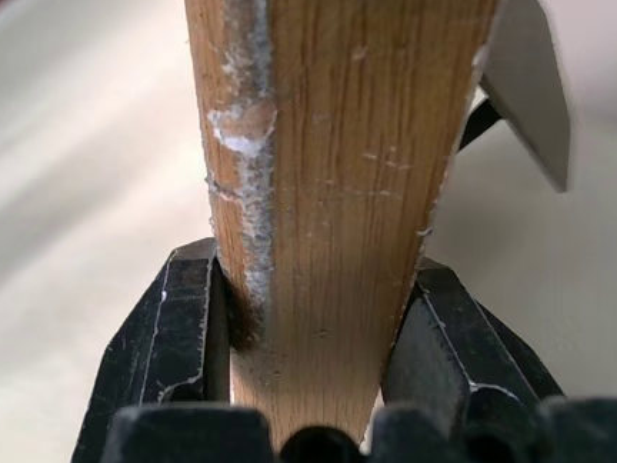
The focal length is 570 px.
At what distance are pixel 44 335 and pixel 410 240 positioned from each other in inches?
7.56

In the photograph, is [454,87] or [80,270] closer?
[454,87]

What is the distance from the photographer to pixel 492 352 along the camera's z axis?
0.071m

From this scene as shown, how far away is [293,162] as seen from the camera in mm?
63

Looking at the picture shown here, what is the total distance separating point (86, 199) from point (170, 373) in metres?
0.226

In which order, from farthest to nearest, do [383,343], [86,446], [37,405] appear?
[37,405], [383,343], [86,446]

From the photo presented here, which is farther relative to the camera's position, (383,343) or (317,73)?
(383,343)

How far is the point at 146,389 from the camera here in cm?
6.0

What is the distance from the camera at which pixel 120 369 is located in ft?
0.214

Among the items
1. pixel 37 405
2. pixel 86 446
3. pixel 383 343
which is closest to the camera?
pixel 86 446

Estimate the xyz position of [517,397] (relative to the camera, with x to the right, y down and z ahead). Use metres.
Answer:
(0.023, 0.019, 0.065)

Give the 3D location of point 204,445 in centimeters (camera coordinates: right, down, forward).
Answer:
(-1.0, 2.1, 5.4)

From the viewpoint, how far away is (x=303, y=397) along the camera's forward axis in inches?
3.93

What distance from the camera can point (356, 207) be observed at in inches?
2.68

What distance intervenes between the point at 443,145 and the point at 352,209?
0.013m

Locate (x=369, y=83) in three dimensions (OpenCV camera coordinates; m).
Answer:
(0.007, -0.016, 0.063)

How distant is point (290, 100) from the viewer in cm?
6.2

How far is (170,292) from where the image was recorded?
0.077 meters

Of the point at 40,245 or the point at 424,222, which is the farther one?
the point at 40,245

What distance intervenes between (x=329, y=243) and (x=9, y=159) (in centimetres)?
32.1

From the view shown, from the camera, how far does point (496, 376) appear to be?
0.222ft
